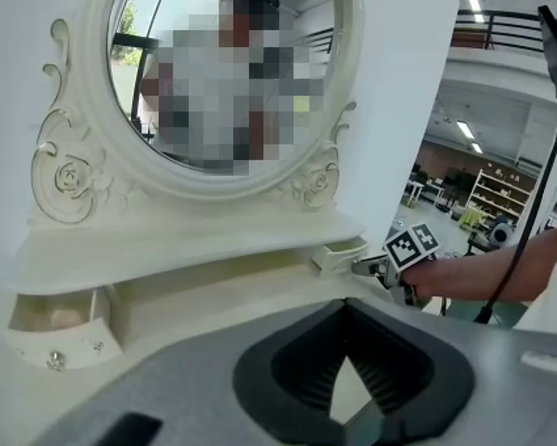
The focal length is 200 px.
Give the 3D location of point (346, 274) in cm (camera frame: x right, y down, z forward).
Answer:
(17.1, 13.8, 48.5)

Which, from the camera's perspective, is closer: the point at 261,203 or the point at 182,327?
the point at 182,327

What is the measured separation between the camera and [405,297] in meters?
0.315

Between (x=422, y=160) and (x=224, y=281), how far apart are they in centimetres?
547.8

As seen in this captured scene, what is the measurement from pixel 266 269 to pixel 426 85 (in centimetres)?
98.2

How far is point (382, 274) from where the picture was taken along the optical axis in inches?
14.19

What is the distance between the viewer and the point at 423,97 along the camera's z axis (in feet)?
2.027

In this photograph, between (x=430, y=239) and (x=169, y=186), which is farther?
(x=169, y=186)

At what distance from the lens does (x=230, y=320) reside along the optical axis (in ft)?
1.104

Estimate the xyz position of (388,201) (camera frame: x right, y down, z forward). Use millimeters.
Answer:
(513, -99, 827)

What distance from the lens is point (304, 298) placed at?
40.3cm

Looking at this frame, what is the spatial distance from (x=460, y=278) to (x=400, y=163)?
0.673m

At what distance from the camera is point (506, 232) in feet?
5.400

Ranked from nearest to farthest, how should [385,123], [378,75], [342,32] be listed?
1. [342,32]
2. [378,75]
3. [385,123]

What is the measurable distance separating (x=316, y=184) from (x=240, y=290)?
1.013ft

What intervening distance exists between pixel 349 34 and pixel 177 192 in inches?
19.71

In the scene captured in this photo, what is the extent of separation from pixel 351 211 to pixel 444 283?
458 mm

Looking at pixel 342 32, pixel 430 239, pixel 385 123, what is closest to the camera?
pixel 430 239

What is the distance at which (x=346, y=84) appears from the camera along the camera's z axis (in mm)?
386

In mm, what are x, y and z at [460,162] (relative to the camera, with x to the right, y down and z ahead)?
(4382, -1491, 3365)

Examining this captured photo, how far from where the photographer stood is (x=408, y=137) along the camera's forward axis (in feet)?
2.242

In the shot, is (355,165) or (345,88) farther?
(355,165)

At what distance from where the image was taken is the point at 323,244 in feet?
1.476
